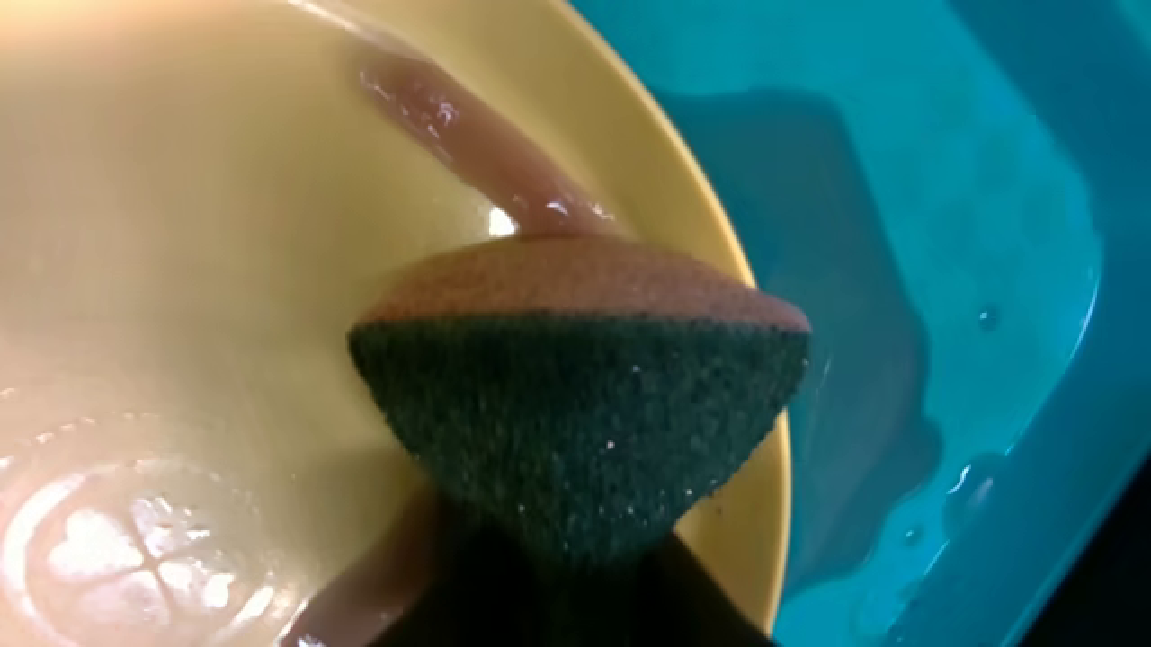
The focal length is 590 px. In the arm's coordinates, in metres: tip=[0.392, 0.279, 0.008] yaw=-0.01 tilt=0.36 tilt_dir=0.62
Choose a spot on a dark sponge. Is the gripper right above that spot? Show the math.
Dark sponge: at (578, 419)
Going straight down, the gripper lands at: (556, 511)
Gap right in the image ≈ -0.006 m (measured parallel to the ground, though from here the point appears right of the landing spot)
Gap up in the image ≈ 0.030 m
Image right, in the arm's axes = (cos(yaw), sin(yaw)) = (cos(-0.01), sin(-0.01)) = (1.000, -0.010)
Image up, in the arm's axes = (-sin(yaw), cos(yaw)) = (0.010, 1.000)
Move = gap right × image right + gap up × image up = -0.006 × (1.000, -0.010) + 0.030 × (0.010, 1.000) = (-0.006, 0.030) m
New position = tip + move = (0.392, 0.279) + (-0.006, 0.030) = (0.386, 0.309) m
Length of the move = √((-0.006)² + 0.030²) = 0.031 m
Lined up (within 0.02 m)? 0.031 ≥ 0.02, so no
